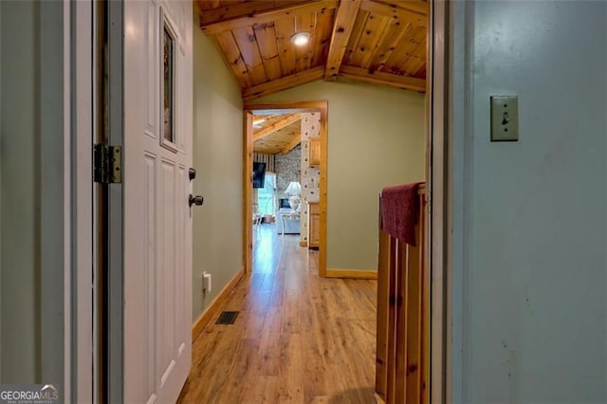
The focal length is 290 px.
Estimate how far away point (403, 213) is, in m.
0.983
